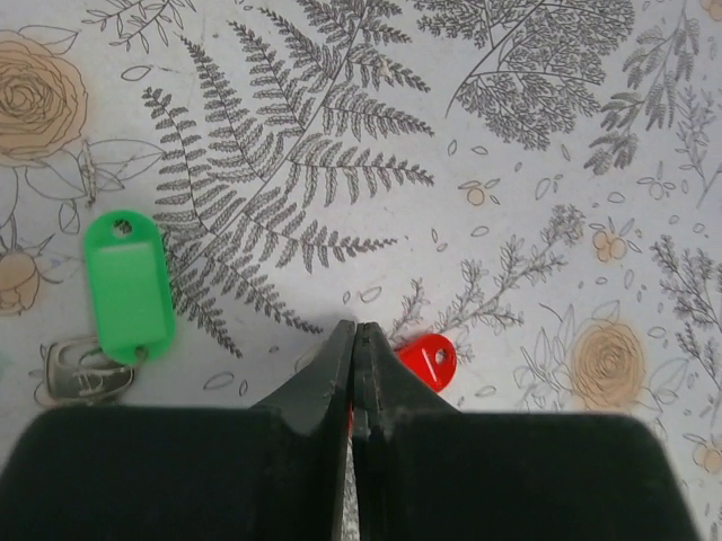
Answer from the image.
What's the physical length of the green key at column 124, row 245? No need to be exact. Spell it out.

Five centimetres.

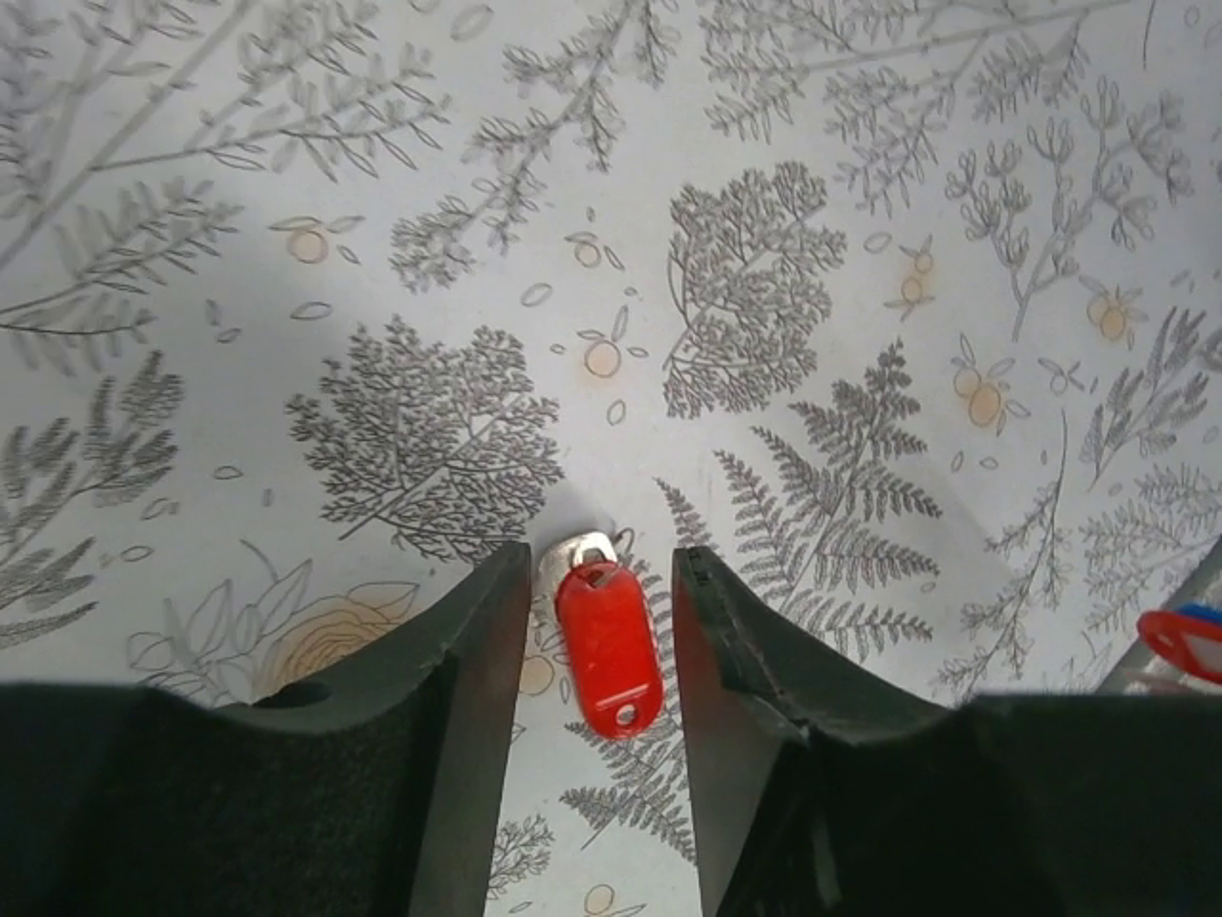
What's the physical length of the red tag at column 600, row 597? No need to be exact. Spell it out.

Five centimetres.

